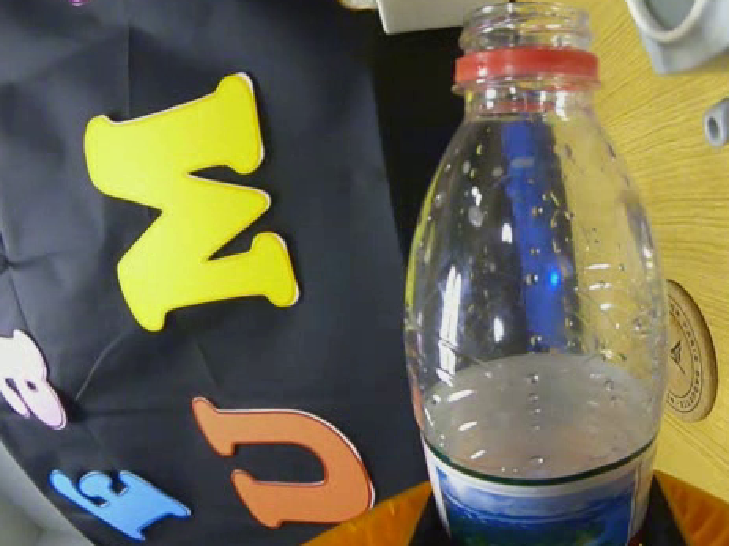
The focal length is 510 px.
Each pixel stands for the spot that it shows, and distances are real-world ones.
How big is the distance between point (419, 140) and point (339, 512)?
65.5 centimetres

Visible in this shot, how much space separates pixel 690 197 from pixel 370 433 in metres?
0.581

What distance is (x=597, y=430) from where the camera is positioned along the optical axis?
79 millimetres

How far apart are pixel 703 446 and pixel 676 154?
22.9 cm

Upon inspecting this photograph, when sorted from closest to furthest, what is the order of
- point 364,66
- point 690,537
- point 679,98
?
point 690,537
point 679,98
point 364,66

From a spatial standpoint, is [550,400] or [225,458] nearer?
[550,400]

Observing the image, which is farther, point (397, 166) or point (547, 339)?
point (397, 166)

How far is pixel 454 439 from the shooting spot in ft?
0.293

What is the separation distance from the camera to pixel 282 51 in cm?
59.7

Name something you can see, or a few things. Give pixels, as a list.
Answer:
- round coaster [690, 350]
- water bottle [537, 329]

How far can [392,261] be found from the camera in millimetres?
627

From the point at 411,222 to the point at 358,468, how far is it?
16.72 inches

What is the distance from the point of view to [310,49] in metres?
0.592

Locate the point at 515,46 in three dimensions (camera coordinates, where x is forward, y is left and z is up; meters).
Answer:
(0.081, -0.024, 0.048)

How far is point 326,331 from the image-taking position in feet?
2.197

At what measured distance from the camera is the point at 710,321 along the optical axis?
0.241 m

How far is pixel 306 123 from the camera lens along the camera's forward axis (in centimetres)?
61.2

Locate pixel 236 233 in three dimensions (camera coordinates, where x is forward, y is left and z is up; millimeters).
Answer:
(659, 174, 57)
